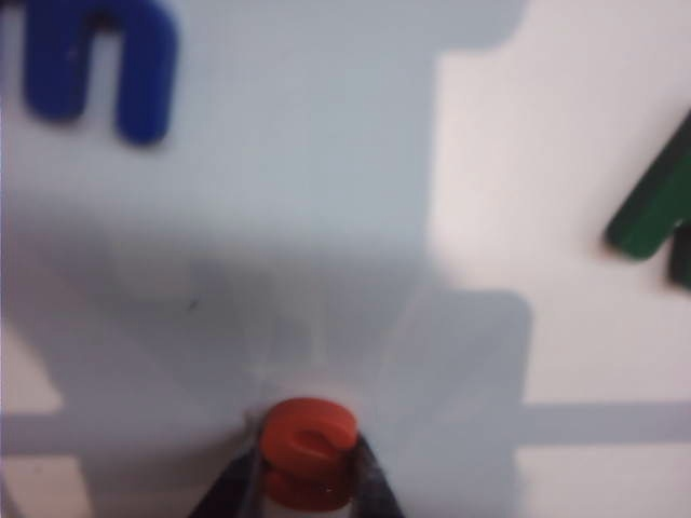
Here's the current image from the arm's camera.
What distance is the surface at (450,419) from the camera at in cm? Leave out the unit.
9.8

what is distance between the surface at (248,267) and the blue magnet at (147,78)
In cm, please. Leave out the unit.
3.3

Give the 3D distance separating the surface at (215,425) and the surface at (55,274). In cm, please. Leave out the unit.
4.0

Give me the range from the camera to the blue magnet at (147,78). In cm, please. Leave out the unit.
7.0

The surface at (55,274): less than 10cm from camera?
yep

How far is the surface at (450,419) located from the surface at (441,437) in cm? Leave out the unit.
0.5

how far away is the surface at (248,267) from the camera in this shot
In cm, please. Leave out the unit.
8.4

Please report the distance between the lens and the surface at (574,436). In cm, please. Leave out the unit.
10.1

